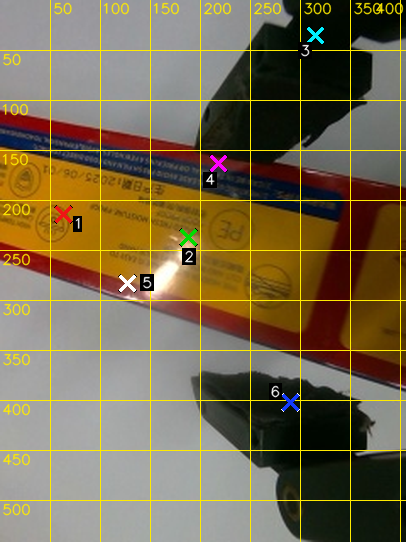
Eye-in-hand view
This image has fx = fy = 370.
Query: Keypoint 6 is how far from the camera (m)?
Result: It's roughly 0.078 meters from the lens.
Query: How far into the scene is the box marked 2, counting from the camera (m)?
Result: Maybe 0.112 meters.
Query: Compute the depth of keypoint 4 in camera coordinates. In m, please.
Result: Maybe 0.095 meters.
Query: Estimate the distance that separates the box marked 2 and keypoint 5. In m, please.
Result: Straight line: 0.023 meters.
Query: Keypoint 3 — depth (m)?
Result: Estimated at 0.072 meters.
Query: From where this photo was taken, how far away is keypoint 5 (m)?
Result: I'd estimate 0.112 meters.
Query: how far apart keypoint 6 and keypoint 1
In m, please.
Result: approx 0.093 meters
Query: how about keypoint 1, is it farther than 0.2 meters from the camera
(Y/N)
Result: N
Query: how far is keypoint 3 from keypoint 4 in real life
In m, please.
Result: The distance is about 0.033 meters.
